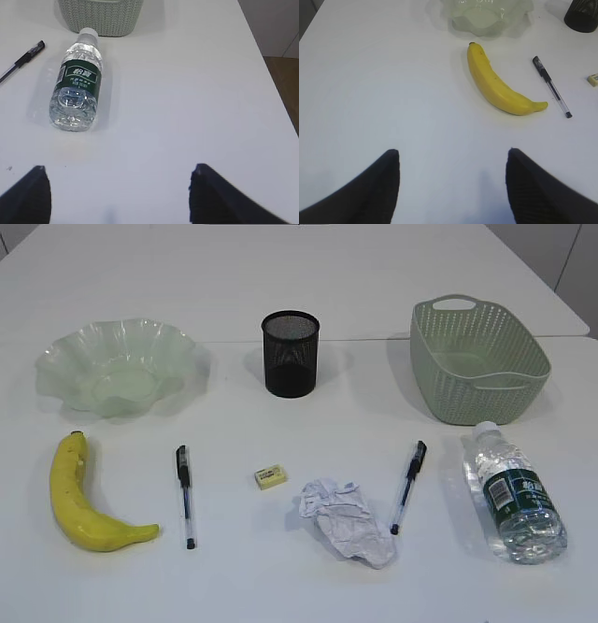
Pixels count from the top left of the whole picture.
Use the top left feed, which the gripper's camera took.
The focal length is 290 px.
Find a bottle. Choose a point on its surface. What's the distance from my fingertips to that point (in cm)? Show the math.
Where the fingertips would meet: at (118, 173), depth ≈ 12.1 cm
Bottle: at (77, 82), depth ≈ 37.2 cm
Forward = object depth - fingertip depth = 37.2 - 12.1 = 25.1 cm
Right of the fingertips ≈ -5.5 cm
Down from the fingertips ≈ -6.4 cm
Distance = √(forward² + right² + down²) = √(25.1² + (-5.5)² + (-6.4)²) = 26.5 cm
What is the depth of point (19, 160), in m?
0.362
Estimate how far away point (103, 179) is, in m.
0.355
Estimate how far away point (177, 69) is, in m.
0.488
